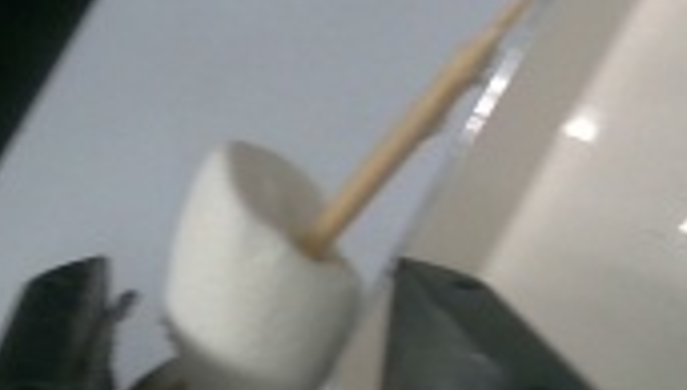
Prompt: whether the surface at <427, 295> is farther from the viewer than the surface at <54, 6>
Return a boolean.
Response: False

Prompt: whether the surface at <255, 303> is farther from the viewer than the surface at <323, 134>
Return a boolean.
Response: False

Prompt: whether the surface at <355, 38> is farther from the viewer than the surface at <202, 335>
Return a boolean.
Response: True

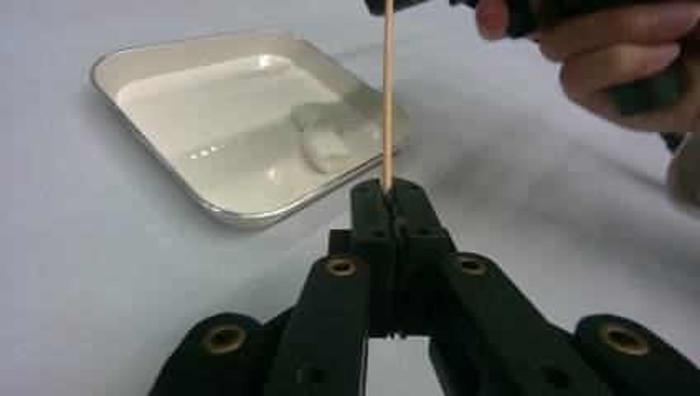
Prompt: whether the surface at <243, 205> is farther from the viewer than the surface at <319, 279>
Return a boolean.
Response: True

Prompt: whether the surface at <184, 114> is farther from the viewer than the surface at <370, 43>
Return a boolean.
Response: False

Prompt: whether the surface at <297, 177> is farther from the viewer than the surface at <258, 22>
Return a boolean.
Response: False

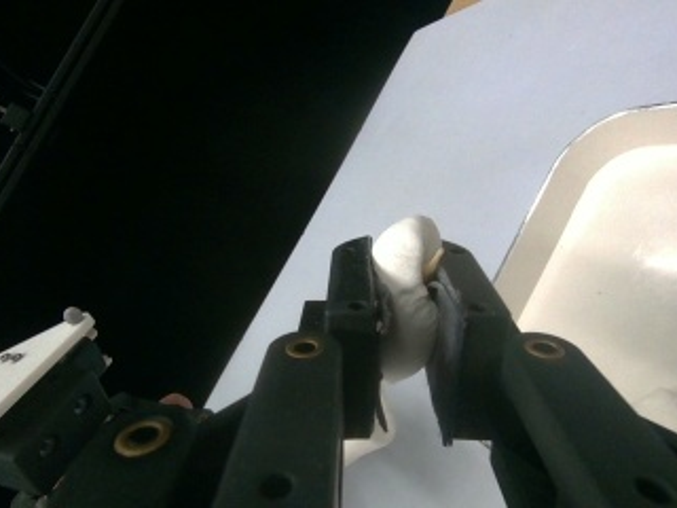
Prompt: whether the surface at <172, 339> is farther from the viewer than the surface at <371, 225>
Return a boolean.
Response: True

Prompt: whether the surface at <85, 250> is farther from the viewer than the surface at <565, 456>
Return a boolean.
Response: True

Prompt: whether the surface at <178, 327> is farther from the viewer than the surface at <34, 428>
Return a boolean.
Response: True

